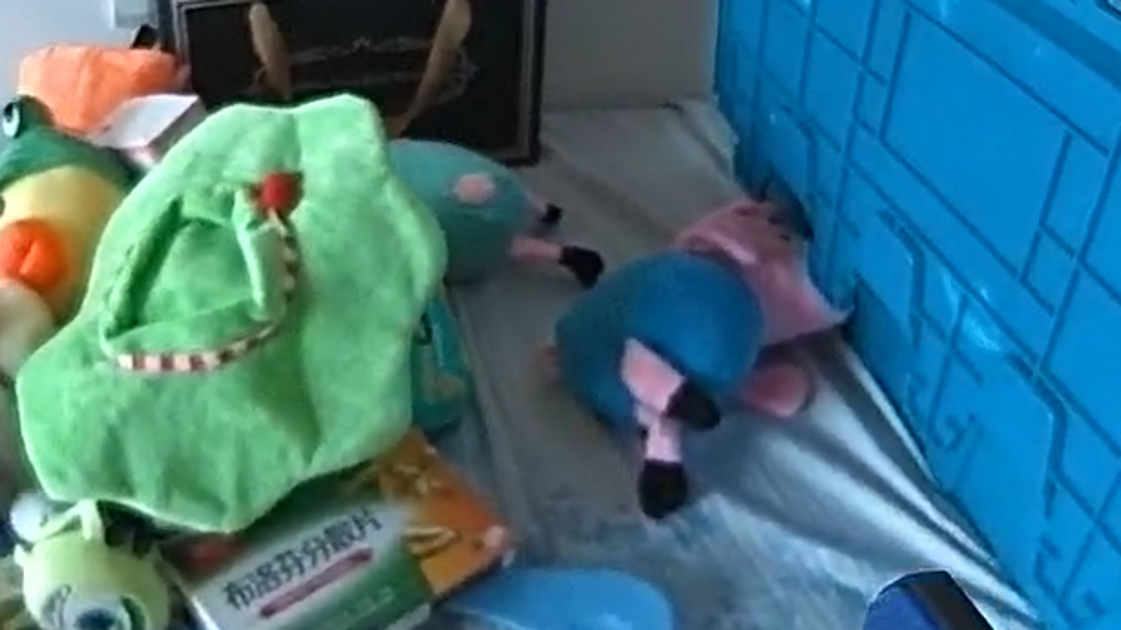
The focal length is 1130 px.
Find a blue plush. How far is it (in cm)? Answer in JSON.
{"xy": [663, 338], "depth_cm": 60.5}
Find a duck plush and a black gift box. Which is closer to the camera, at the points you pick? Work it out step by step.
Duck plush: pixel (17, 243), depth ≈ 62.1 cm
Black gift box: pixel (349, 46), depth ≈ 80.7 cm
Depths: 62.1 < 80.7
Closer to the camera: duck plush
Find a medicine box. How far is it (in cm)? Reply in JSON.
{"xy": [336, 590], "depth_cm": 50.2}
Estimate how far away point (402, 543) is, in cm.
52.6
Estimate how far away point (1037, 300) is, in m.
0.426
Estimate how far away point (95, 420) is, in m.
0.486
